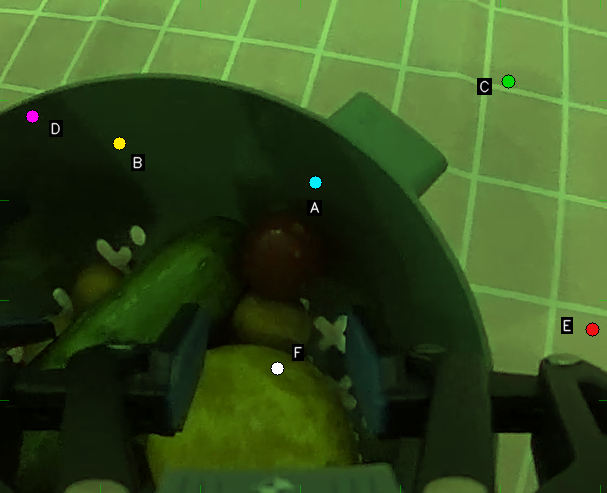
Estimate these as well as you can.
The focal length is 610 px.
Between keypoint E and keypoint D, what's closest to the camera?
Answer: keypoint D
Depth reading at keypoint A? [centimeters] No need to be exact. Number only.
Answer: 17
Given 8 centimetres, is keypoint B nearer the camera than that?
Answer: No.
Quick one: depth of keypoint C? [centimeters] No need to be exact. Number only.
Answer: 25
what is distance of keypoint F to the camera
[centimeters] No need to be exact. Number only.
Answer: 17
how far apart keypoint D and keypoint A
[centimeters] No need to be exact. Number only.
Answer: 9
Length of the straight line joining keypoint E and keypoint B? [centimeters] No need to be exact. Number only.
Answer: 18
